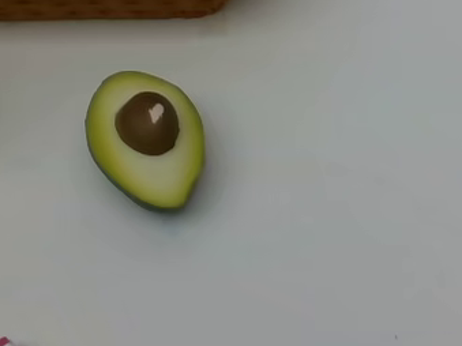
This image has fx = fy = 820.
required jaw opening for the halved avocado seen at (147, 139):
7 cm
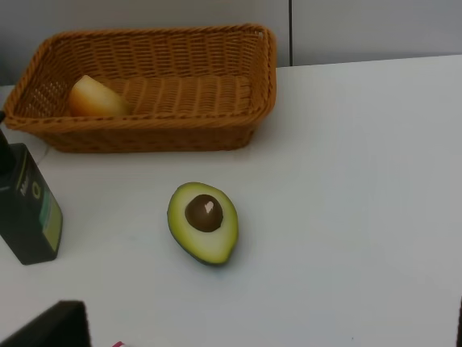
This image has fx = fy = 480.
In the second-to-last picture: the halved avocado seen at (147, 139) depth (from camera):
44 cm
